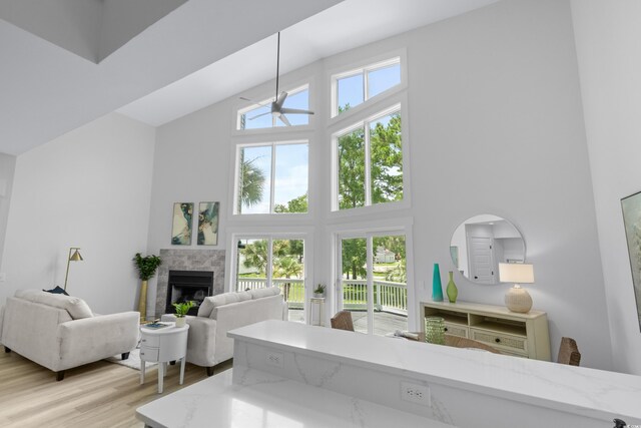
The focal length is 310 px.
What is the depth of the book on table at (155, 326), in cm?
346.7
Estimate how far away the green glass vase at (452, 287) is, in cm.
388.1
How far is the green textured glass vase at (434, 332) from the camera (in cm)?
186.7
